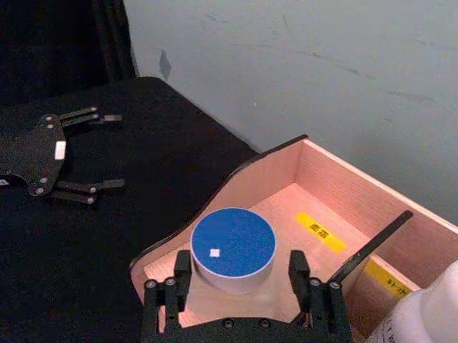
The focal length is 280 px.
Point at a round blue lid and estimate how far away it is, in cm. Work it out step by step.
Pixel: (233, 249)
Opposite edges: (190, 242), (275, 242)
Apparent span = 275 - 190 = 85 px
Real span ≈ 4.6 cm
Depth = focal length * real span / apparent span = 280 * 4.6 / 85 = 15.2 cm
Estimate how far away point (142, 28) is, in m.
0.711
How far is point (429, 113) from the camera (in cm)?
24.6
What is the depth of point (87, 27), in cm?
73.8
